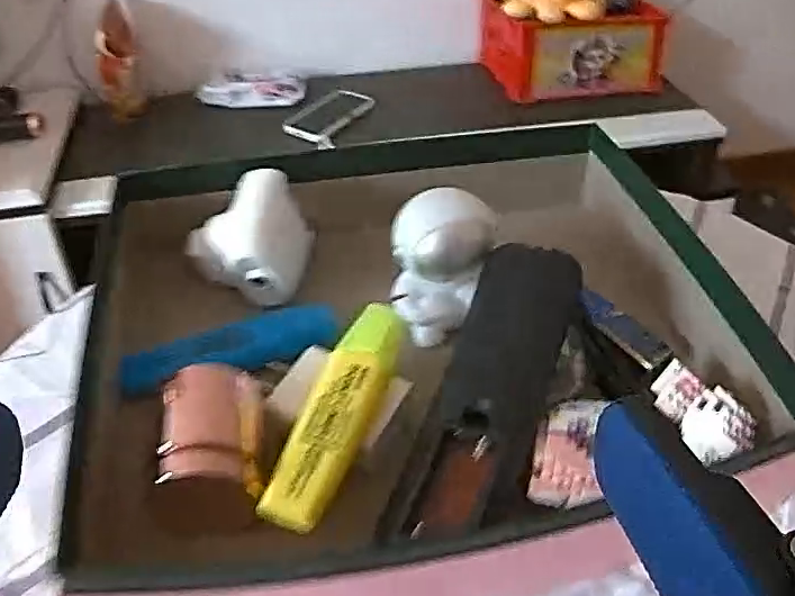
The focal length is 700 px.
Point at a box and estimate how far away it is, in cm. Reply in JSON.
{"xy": [614, 53], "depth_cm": 113.8}
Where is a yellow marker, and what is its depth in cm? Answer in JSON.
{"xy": [340, 408], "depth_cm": 24.7}
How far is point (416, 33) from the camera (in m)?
1.299
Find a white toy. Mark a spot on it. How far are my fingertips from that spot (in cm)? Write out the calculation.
Where the fingertips would meet: pixel (298, 382), depth ≈ 13.1 cm
White toy: pixel (252, 246), depth ≈ 32.3 cm
Forward = object depth − fingertip depth = 32.3 − 13.1 = 19.2 cm
Right of the fingertips ≈ -2.2 cm
Down from the fingertips ≈ -1.4 cm
Distance = √(forward² + right² + down²) = √(19.2² + (-2.2)² + (-1.4)²) = 19.4 cm
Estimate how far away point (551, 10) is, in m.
1.086
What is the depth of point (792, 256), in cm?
34.0
